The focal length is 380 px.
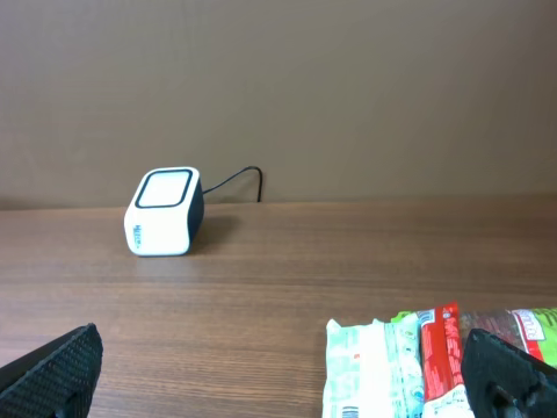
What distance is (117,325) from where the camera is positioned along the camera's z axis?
394 mm

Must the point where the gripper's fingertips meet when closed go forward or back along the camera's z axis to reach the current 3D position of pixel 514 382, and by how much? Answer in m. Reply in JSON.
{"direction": "back", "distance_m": 0.021}

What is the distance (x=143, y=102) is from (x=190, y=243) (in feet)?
0.847

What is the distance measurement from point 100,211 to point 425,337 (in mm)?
586

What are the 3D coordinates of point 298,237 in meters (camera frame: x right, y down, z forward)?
(0.029, 0.040, 0.526)

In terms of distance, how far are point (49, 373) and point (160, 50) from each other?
57.6cm

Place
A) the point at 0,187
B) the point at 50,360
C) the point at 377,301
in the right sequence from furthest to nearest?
1. the point at 0,187
2. the point at 377,301
3. the point at 50,360

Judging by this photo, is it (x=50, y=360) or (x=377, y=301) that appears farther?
(x=377, y=301)

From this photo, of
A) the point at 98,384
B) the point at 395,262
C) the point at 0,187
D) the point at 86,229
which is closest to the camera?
the point at 98,384

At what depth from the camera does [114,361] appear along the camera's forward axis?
0.348m

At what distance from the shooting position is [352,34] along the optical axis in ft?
1.705

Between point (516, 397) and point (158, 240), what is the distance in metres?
0.477

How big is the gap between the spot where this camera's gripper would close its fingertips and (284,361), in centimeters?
25.5

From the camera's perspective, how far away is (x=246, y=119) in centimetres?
59.6

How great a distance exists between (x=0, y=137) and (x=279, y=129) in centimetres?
50.5

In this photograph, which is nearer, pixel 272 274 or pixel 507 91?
pixel 272 274

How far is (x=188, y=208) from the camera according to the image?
19.70 inches

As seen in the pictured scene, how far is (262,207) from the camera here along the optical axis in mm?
626

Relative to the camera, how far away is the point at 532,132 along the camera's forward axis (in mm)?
546

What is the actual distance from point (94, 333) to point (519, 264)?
458 mm

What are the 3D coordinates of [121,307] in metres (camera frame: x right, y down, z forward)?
(-0.175, 0.109, 0.420)

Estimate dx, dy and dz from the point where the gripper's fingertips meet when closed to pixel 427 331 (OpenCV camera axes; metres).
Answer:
(0.115, 0.060, 0.195)

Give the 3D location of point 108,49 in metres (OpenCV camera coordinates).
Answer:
(-0.261, -0.245, 0.575)

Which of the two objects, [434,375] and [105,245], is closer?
[434,375]

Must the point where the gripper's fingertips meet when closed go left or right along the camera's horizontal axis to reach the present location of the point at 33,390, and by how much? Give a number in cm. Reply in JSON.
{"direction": "left", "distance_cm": 4.7}

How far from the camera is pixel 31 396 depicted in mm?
70

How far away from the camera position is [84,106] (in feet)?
2.045
